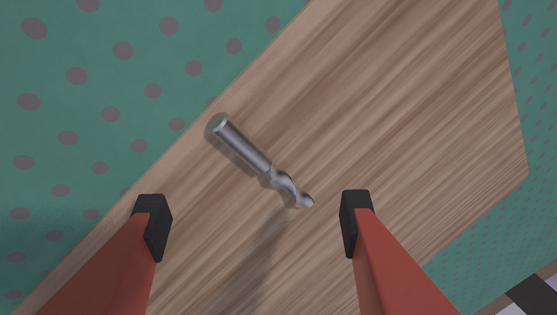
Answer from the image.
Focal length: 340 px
The camera sees pixel (x=525, y=76) at a depth of 19.9 centimeters.
The camera sees pixel (x=444, y=180) at a depth of 22.6 centimeters.
The camera sees pixel (x=212, y=75) at a depth of 12.0 centimeters.
The camera sees pixel (x=244, y=211) at a depth of 16.4 centimeters.
The camera sees pixel (x=354, y=121) at a depth of 15.9 centimeters.
The camera sees pixel (x=520, y=205) at a depth of 31.4 centimeters.
From where the picture was taken, pixel (x=165, y=281) is about 16.9 centimeters away.
